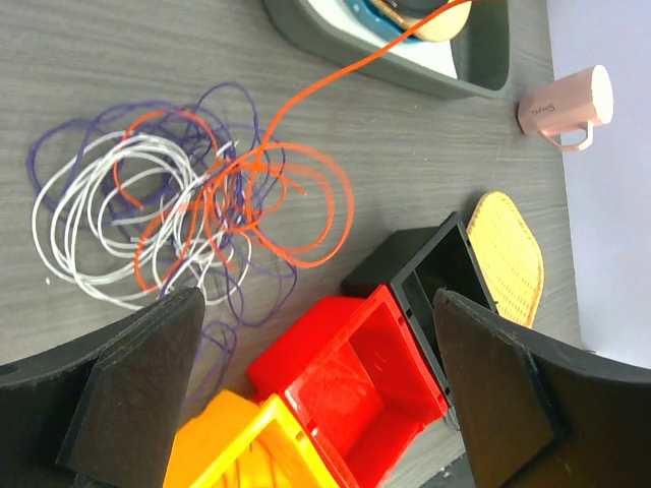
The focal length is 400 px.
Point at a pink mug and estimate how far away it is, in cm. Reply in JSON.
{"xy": [570, 102], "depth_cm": 56.4}
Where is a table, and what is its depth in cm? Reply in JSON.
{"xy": [93, 61], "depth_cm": 26.7}
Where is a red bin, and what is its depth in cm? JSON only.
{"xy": [356, 377], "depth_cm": 39.4}
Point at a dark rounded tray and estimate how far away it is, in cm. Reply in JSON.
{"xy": [427, 71], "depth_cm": 39.7}
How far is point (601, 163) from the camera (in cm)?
72.5
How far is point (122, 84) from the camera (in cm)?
27.8
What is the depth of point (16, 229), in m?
0.237
